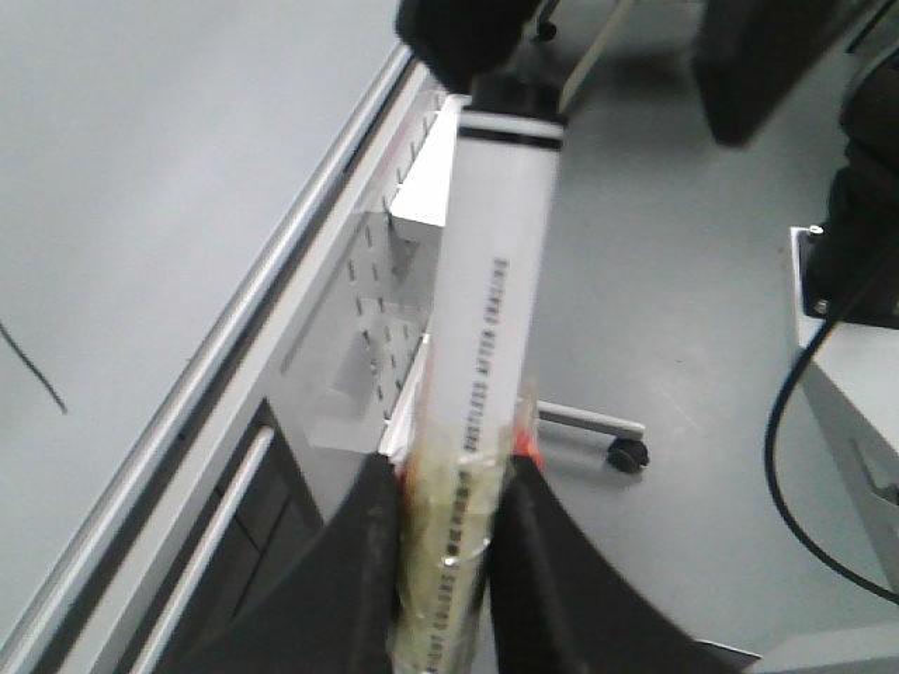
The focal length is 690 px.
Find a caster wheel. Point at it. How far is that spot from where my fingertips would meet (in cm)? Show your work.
Where the fingertips would meet: at (447, 506), depth: about 11.6 cm
Caster wheel: at (628, 455), depth: about 114.7 cm
Forward = object depth - fingertip depth = 114.7 - 11.6 = 103.1 cm
Right of the fingertips: about 29.5 cm
Down from the fingertips: about 20.9 cm
Distance = sqrt(forward^2 + right^2 + down^2) = sqrt(103.1^2 + 29.5^2 + 20.9^2) = 109.3 cm
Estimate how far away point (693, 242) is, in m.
1.51
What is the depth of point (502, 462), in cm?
10.2
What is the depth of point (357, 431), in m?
0.62
